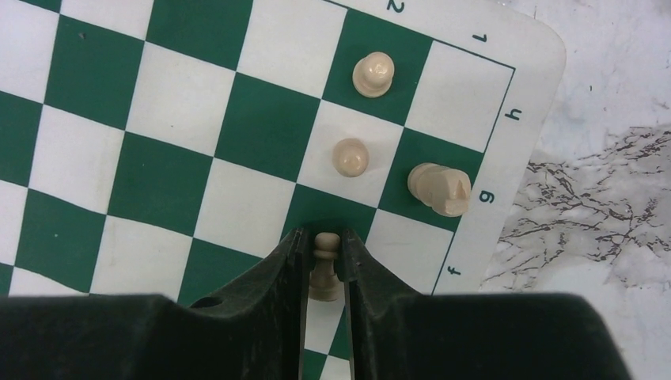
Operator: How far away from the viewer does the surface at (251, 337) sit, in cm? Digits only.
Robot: 5.4
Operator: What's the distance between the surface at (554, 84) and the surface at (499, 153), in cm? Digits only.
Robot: 3.7
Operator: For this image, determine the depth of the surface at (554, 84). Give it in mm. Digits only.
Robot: 146
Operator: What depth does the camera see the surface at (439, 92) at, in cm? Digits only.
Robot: 14.5
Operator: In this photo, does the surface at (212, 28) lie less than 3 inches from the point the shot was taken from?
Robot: Nope
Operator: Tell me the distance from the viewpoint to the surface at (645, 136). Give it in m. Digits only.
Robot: 0.151
